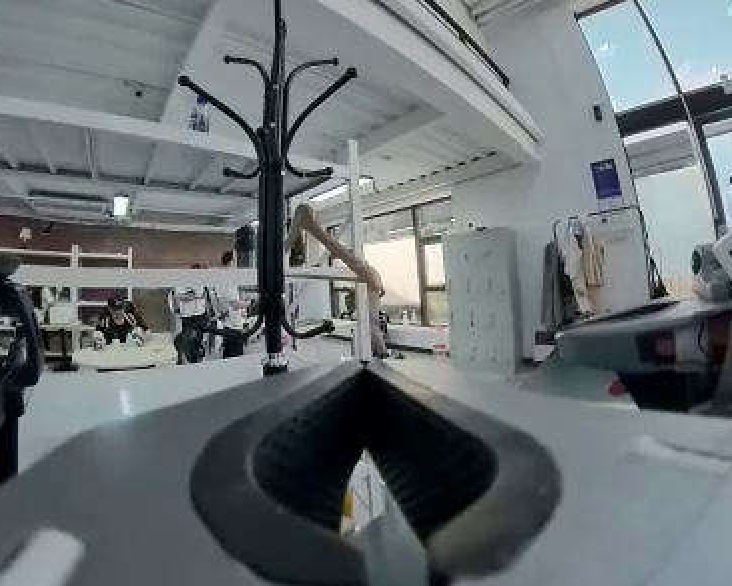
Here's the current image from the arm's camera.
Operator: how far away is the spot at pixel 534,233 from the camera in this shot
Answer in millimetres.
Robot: Its depth is about 3530 mm.
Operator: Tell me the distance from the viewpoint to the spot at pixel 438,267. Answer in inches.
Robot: 200.3 in, roughly.
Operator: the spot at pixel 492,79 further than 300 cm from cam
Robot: No
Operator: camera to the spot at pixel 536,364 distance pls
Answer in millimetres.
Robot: Roughly 3756 mm from the viewpoint.
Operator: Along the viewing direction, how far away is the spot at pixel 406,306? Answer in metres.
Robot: The camera is 5.582 m from the spot at pixel 406,306.
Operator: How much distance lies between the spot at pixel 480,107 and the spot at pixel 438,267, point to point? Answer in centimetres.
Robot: They're about 323.8 cm apart.
